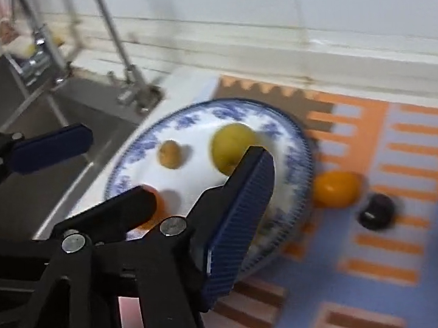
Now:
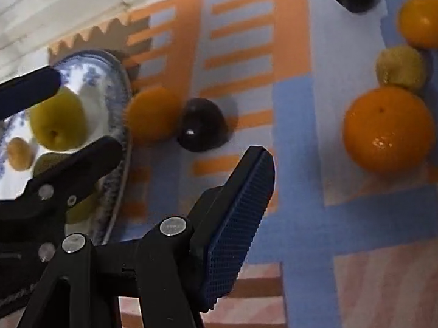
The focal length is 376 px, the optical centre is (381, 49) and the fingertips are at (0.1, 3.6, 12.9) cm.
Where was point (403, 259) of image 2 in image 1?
out of view
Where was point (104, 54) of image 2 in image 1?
[287, 117]
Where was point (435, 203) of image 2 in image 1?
out of view
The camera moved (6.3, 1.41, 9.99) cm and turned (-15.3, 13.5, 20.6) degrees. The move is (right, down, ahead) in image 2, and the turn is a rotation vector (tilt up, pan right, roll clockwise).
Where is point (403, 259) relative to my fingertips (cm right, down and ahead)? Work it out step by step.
In image 1: out of view, so can't triangulate
Depth by eye ≈ 14.4 cm
Right of the camera ≈ 1.0 cm
Down from the camera ≈ 9.1 cm
Offset = (right, down, depth) - fingertips = (1.0, 9.1, 14.4) - (0.1, 3.6, 12.9) = (0.9, 5.5, 1.5) cm
Between the fingers? no
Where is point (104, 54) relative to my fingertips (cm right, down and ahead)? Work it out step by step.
In image 1: (287, 117)
Lens distortion: too large to triangulate
Depth by eye ≈ 24.1 cm
Right of the camera ≈ -22.2 cm
Down from the camera ≈ 0.4 cm
Offset = (right, down, depth) - fingertips = (-22.2, 0.4, 24.1) - (0.1, 3.6, 12.9) = (-22.3, -3.2, 11.2) cm
Between the fingers? no
